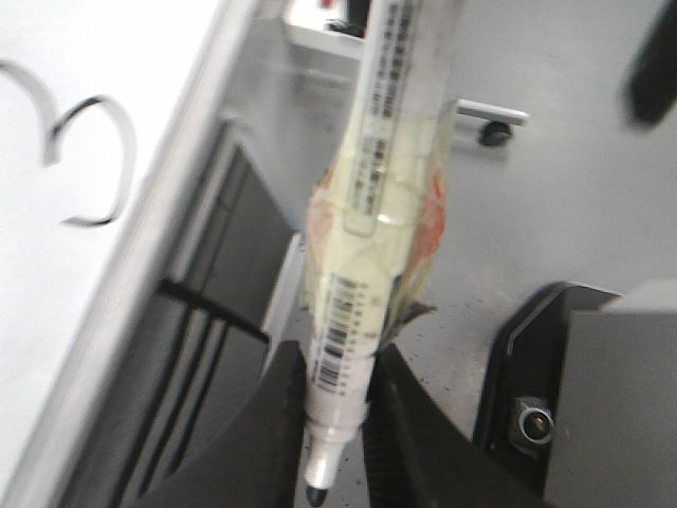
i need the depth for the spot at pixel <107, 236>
9.7 in.
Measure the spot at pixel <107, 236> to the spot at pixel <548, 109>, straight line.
Roughly 44.1 in in a straight line.
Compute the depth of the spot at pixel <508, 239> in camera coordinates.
Depth: 42.3 in.
